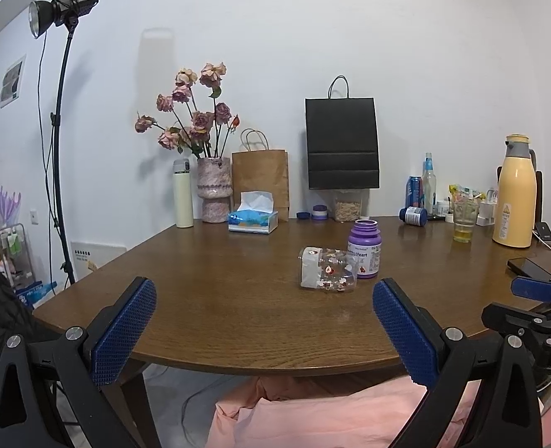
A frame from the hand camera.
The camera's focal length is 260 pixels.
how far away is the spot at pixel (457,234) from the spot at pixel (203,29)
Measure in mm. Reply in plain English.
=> I'd say 1236 mm.
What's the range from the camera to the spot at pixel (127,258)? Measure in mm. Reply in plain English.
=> 525 mm.
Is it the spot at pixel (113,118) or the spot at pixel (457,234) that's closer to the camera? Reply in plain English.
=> The spot at pixel (457,234), it seems.
